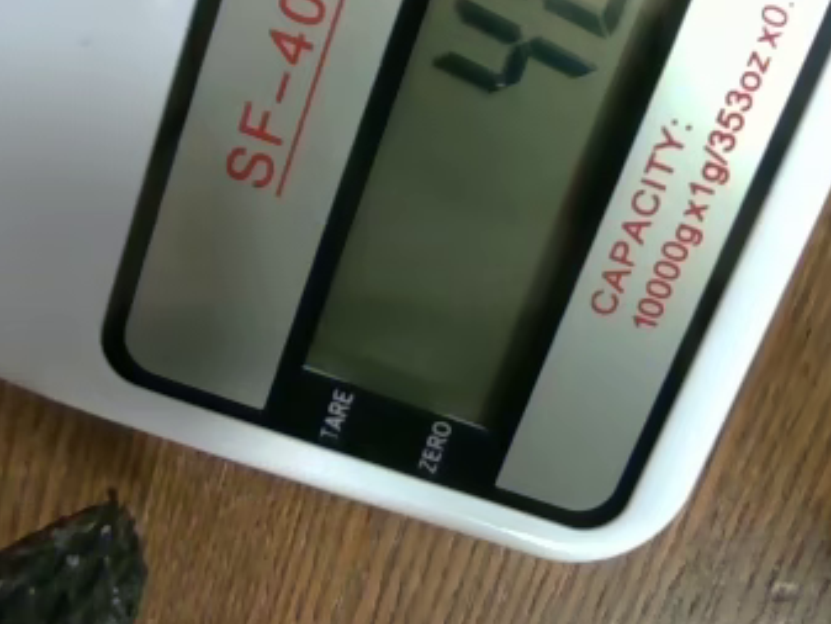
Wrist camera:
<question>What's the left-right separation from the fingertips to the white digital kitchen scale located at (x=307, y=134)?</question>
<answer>left 20 mm</answer>
